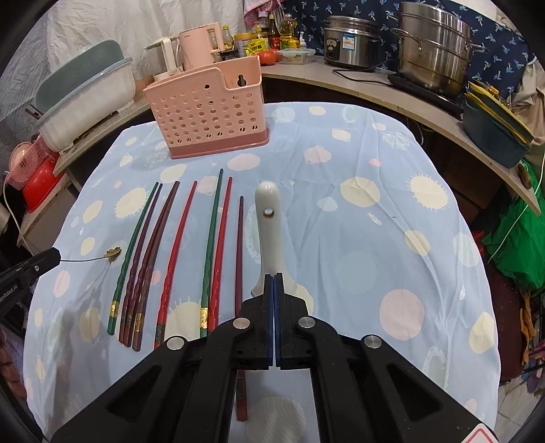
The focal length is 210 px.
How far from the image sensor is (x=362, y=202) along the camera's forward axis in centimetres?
23.0

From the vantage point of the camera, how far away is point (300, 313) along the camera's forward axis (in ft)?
0.28

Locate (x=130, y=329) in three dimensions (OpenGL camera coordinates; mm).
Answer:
(-147, -103, -162)

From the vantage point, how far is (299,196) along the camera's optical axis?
0.812 ft

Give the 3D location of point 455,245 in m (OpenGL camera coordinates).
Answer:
(0.212, -0.019, -0.179)

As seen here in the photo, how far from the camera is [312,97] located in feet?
2.08

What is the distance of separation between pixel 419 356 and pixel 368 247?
4.72 inches

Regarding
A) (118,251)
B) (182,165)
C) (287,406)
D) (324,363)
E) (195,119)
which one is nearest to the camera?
(324,363)

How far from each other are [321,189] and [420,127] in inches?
17.42

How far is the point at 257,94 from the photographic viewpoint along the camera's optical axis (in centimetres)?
26.3

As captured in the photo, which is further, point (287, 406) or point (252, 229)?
point (252, 229)

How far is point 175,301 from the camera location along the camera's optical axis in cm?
18.4

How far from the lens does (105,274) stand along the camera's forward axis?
0.671 feet

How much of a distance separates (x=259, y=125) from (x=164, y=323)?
0.30 meters

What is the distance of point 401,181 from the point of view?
24.6 centimetres

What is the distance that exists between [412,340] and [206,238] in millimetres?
232

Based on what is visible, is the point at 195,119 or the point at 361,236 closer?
the point at 361,236
